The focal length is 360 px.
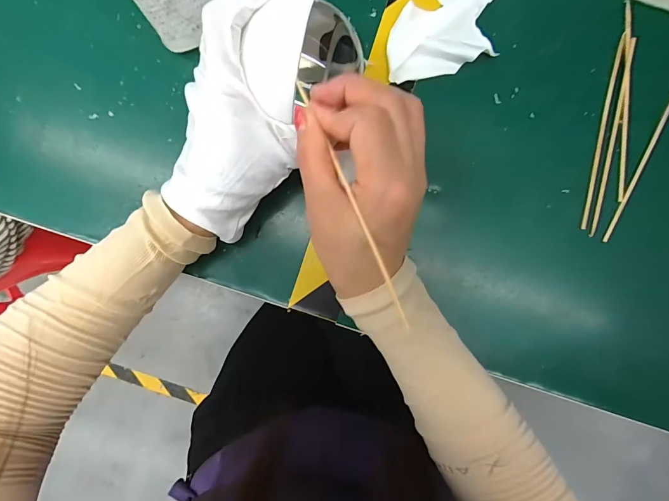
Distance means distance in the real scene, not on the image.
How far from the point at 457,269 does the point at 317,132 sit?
0.158 meters

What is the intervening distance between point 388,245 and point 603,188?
0.649ft

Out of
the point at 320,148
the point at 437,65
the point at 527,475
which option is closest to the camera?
the point at 320,148

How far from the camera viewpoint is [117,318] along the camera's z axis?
0.231m

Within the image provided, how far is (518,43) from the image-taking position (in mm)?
274

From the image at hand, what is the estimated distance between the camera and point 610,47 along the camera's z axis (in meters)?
0.276

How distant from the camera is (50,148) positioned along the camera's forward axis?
51.1cm

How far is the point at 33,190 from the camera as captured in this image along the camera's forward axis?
52.8 centimetres

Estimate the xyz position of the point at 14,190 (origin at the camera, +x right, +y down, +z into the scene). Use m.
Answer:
(-0.461, -0.086, 0.511)

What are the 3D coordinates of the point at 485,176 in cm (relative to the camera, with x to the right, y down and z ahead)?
(11.3, -5.5, 27.0)

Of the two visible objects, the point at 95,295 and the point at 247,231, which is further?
the point at 247,231

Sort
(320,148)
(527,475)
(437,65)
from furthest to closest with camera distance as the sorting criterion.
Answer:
(437,65), (527,475), (320,148)

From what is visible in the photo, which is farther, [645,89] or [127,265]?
[645,89]

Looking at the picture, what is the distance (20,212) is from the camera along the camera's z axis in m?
0.528

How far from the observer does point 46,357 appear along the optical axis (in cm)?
21.4

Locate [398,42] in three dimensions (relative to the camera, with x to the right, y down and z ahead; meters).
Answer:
(0.046, -0.152, 0.267)

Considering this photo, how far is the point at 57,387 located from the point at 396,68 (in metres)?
0.314

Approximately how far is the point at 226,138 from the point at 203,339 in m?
0.982

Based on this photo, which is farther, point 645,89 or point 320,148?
point 645,89

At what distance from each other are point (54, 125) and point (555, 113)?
2.004ft

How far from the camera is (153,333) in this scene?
104.6cm

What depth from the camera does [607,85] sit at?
0.897 feet

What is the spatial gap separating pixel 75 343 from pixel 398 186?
0.723 feet
